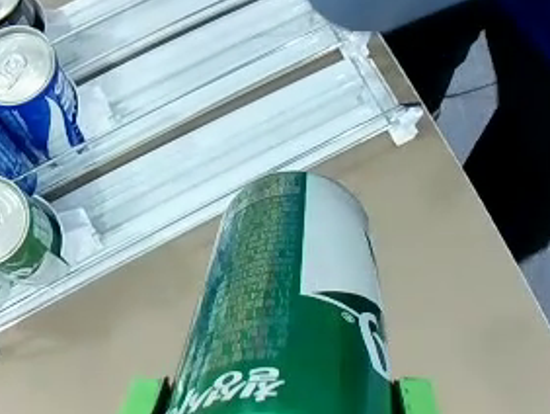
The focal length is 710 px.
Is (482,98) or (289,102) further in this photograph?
(482,98)

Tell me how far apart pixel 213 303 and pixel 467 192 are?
1.389 ft

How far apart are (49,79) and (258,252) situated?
0.278 m

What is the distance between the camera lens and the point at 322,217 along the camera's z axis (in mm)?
172

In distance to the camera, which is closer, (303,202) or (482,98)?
(303,202)

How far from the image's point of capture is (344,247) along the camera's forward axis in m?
0.164

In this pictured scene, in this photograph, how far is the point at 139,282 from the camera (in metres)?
0.506

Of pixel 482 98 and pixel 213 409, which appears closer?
pixel 213 409

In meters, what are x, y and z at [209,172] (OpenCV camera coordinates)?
(-0.049, -0.026, 0.523)

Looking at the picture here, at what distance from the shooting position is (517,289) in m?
0.525

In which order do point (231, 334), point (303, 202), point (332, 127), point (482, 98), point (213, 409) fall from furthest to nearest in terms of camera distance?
point (482, 98) → point (332, 127) → point (303, 202) → point (231, 334) → point (213, 409)

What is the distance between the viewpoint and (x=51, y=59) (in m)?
0.394

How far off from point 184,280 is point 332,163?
0.143 meters

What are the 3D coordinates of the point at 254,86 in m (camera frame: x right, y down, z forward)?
(-0.016, -0.094, 0.543)

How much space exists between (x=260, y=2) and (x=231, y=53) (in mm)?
52

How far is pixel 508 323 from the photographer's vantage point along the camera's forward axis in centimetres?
51.9

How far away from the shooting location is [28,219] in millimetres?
374

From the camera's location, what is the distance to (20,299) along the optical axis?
19.16 inches

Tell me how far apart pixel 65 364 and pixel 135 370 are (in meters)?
0.053

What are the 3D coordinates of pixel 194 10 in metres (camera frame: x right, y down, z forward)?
(-0.065, -0.159, 0.552)

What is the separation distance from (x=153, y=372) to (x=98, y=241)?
10.2cm

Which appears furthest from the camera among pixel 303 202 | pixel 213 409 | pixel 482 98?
pixel 482 98

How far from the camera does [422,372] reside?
50.6 centimetres
